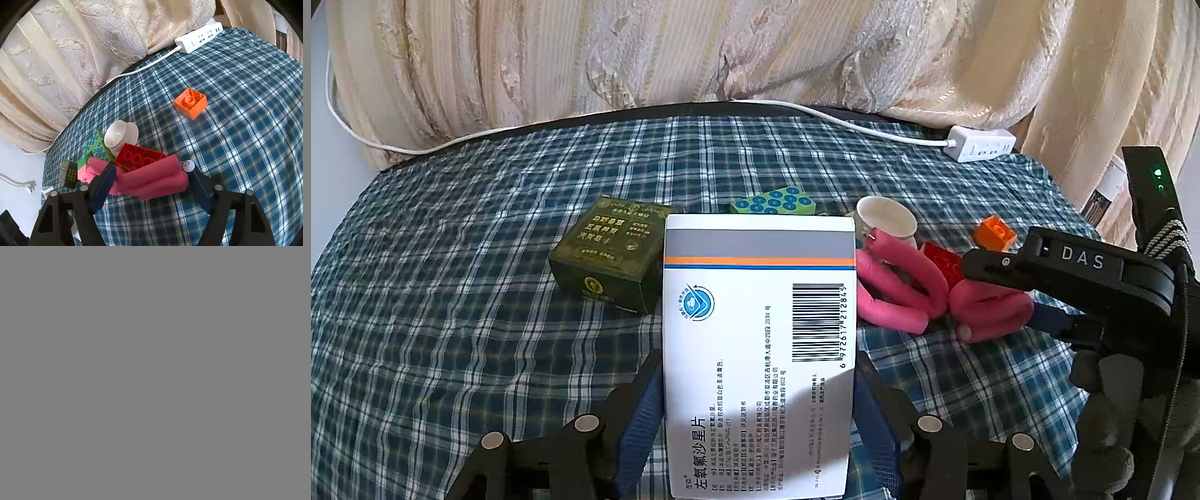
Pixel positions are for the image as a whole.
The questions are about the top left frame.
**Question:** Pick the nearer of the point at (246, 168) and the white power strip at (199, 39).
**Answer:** the point at (246, 168)

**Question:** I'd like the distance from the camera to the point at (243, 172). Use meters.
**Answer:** about 0.086m

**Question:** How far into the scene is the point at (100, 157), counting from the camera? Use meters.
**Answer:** about 0.185m

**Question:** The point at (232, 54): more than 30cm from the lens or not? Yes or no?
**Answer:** no

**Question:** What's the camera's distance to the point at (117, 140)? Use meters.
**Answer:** about 0.171m

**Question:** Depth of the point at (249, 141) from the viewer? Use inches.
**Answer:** about 3.7in

